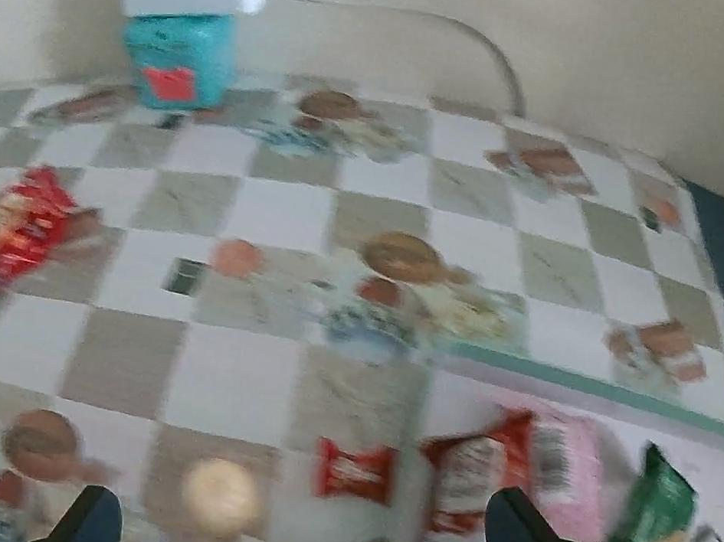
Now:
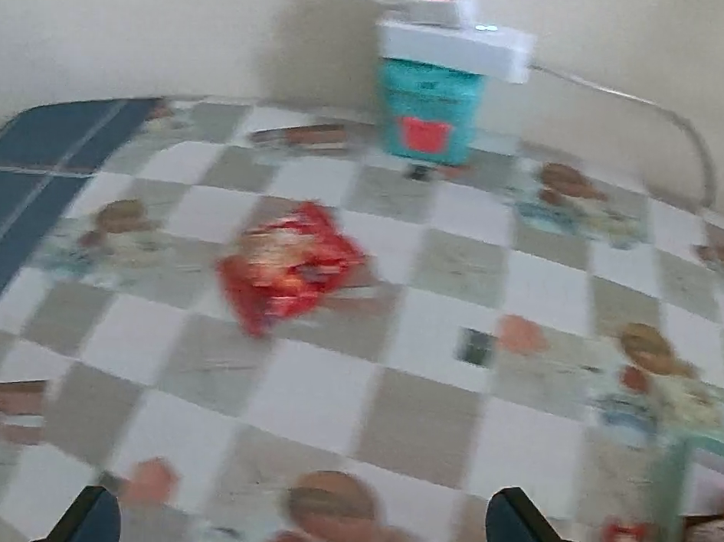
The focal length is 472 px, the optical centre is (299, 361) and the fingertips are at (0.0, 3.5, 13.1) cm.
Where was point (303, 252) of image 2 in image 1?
[26, 212]
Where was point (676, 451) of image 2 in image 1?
[430, 364]
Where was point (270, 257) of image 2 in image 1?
out of view
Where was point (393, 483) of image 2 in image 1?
[92, 417]
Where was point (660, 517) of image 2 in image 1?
[402, 440]
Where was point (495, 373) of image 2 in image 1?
[201, 299]
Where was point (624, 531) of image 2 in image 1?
[349, 457]
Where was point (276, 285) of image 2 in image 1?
[7, 245]
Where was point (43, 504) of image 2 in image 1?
out of view
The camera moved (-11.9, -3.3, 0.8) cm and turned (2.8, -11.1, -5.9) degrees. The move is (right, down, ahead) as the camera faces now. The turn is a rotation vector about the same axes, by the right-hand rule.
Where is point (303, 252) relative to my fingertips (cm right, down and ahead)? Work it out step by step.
In image 1: (26, 212)
Lens distortion: too large to triangulate
Depth ~ 28.4 cm
Right of the camera = (x - centre x) * depth / focal length = (303 - 299) * 28.4 / 472 = 0.2 cm
Down from the camera = (y - centre y) * depth / focal length = (252 - 361) * 28.4 / 472 = -6.6 cm
Offset = (right, down, depth) - fingertips = (0.2, -6.6, 28.4) - (0.0, 3.5, 13.1) = (0.2, -10.1, 15.3) cm
Between the fingers? no
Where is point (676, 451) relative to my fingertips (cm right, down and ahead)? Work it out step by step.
In image 1: (430, 364)
Lens distortion: too large to triangulate
Depth ~ 22.1 cm
Right of the camera ~ 23.5 cm
Down from the camera ~ 5.6 cm
Offset = (right, down, depth) - fingertips = (23.5, 5.6, 22.1) - (0.0, 3.5, 13.1) = (23.5, 2.1, 9.0) cm
Between the fingers? no
